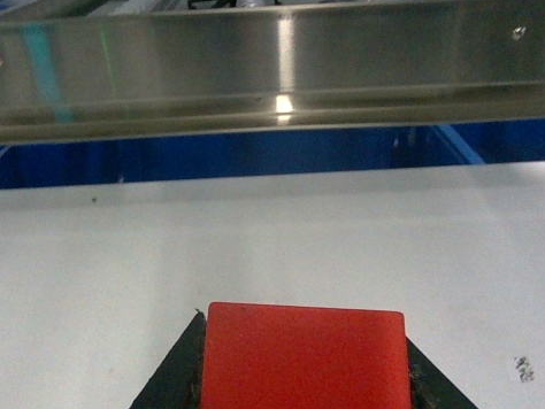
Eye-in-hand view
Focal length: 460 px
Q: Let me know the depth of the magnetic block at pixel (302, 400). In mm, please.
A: about 71 mm
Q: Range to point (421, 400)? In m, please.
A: about 0.073 m
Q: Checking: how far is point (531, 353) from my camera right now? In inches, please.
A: about 13.1 in
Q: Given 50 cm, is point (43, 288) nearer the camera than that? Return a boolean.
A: true
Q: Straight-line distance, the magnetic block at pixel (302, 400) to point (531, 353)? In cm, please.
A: about 32.6 cm
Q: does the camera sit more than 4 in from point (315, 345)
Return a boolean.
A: false
